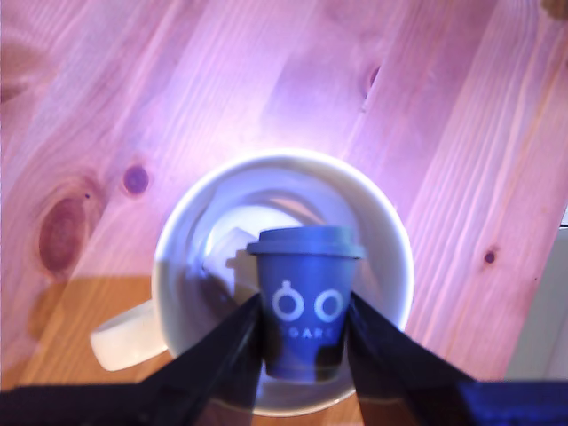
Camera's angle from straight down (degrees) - 10°
